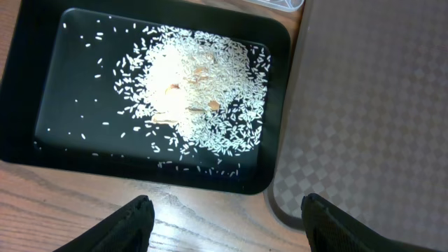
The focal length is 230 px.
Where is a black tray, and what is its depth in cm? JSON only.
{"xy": [26, 150], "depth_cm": 23.6}
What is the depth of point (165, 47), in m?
0.27
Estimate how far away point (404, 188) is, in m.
0.28
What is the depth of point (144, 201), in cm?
8.9
